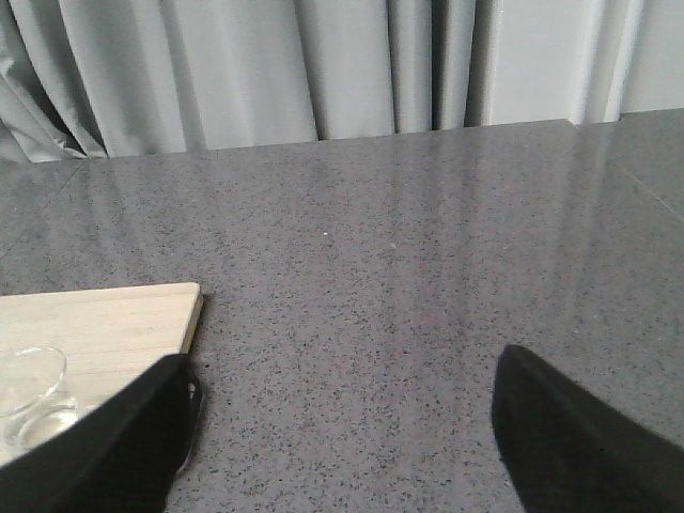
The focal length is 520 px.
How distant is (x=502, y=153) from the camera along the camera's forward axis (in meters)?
0.664

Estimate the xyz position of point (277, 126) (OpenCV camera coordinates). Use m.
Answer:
(-0.096, -0.165, 0.729)

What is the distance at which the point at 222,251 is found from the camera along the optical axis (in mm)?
521

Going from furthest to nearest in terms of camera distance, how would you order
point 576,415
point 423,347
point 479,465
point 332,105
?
1. point 332,105
2. point 423,347
3. point 479,465
4. point 576,415

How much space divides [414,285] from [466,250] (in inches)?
2.90

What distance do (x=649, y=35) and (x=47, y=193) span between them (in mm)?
792

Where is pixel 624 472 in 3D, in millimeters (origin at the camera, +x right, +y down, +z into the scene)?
(39, 32, 73)

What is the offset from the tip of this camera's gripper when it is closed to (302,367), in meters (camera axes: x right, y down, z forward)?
(-0.033, 0.058, 0.268)

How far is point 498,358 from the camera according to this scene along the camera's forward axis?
1.267 ft

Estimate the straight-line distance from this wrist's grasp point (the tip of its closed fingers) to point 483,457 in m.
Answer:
0.235

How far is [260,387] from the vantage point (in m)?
0.373

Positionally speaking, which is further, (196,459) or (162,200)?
(162,200)

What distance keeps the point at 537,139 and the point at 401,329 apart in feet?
1.336

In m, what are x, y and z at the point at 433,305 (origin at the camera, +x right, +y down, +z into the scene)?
(0.072, 0.050, 0.434)

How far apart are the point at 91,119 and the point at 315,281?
445mm

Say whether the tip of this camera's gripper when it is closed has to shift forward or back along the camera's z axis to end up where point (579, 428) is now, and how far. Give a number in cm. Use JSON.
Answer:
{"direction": "back", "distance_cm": 3.1}

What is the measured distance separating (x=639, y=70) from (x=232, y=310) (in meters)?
0.631

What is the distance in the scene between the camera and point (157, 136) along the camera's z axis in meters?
0.743

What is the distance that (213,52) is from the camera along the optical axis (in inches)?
27.31

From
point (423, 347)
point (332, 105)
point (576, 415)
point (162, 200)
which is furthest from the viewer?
point (332, 105)

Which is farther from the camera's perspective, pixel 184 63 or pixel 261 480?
pixel 184 63

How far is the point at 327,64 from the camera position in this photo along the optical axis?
2.265ft

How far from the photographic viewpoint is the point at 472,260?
0.482 metres

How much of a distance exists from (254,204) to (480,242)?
0.839ft

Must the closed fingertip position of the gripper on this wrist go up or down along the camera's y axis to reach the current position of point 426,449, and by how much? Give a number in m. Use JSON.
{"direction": "down", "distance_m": 0.094}

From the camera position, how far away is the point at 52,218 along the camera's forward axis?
59.9 cm

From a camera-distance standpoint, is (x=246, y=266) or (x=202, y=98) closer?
(x=246, y=266)
